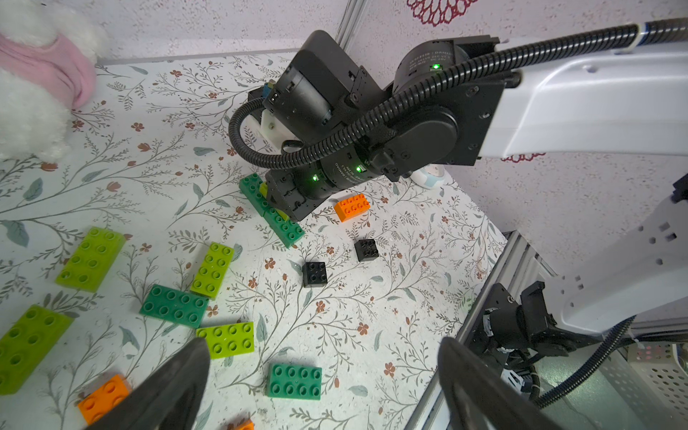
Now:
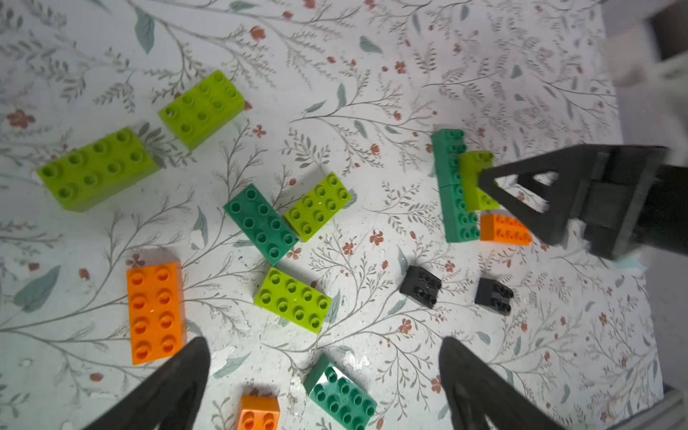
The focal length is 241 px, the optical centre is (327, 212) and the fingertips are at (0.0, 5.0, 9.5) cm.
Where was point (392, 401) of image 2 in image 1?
[337, 361]
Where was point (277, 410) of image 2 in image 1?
[250, 422]
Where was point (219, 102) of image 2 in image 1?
[103, 247]
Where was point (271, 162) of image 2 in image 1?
[165, 262]
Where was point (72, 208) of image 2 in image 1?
[8, 391]
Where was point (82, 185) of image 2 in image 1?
[10, 367]
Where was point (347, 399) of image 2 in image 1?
[297, 378]
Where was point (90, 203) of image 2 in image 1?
[23, 379]
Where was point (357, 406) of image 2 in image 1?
[306, 378]
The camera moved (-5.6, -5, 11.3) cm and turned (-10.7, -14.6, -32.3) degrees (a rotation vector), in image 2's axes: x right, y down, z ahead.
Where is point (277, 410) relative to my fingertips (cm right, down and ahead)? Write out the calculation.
Match in image 1: (250, 422)
Lens distortion: small
Corrected for the turn = (250, 422) rotated by (10.7, 14.6, 32.3) degrees = (246, 299)
Parallax in y = 299 - 410 = -111 px
Pixels from centre = 299 - 212 = 87 px
Depth = (focal length · move down - pixels from centre · move ahead) / parallax = (241 · (-5) - 87 · 11.3) / (-111) = (-1205 - 983.1) / (-111) = -2188.1 / (-111) = 19.7 cm
Right of the camera ≈ -4.0 cm
Down from the camera ≈ 15.2 cm
Offset = (right, down, depth) - fingertips = (-4.0, 15.2, 19.7) - (0.0, 5.0, 9.5) = (-4.0, 10.2, 10.2) cm
Is that point where the fingertips would close? no
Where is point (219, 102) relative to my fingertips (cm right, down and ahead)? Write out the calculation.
Match in image 1: (103, 247)
Lens distortion: small
Corrected for the turn = (103, 247) rotated by (10.7, 14.6, 32.3) degrees = (214, 109)
Parallax in y = 109 - 102 = 7 px, too small to triangulate
Estimated depth ≈ 20.7 cm
Right of the camera ≈ -9.2 cm
Down from the camera ≈ -8.9 cm
Offset = (right, down, depth) - fingertips = (-9.2, -8.9, 20.7) - (0.0, 5.0, 9.5) = (-9.2, -13.9, 11.2) cm
Is that point where the fingertips would close? no
